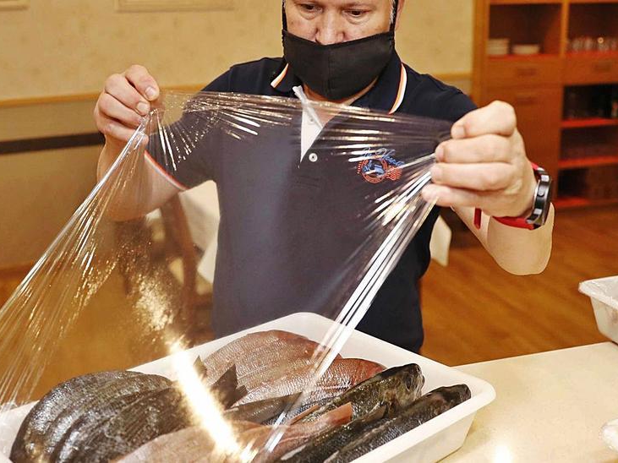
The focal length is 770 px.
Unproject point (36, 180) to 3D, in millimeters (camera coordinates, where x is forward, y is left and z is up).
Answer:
(4416, 1587, 298)

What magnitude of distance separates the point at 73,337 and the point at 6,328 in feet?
0.35

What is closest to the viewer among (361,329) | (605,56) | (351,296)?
(351,296)

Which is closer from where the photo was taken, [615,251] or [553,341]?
[553,341]

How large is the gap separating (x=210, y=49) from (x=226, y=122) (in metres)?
3.36

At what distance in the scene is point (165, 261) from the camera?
118cm

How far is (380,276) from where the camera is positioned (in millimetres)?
1052

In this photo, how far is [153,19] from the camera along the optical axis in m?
4.35

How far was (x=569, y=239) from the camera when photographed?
489 cm

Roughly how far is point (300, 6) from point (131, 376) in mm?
736

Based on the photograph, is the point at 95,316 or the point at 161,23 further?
the point at 161,23

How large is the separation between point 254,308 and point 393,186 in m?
0.27

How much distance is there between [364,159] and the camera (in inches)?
45.6

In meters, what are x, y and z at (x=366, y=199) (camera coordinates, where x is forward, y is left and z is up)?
(1.13, -0.08, 0.05)

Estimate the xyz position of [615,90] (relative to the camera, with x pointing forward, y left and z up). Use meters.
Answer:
(5.59, -2.19, 1.00)

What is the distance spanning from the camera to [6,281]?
432 centimetres

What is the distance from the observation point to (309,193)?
3.82ft

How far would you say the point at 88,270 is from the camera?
117 cm

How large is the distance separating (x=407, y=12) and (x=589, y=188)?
1.89 m

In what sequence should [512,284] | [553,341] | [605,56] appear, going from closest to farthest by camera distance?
[553,341] → [512,284] → [605,56]

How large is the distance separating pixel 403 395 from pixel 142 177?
0.56 meters

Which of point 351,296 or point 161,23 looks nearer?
point 351,296

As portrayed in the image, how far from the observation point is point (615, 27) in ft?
18.3
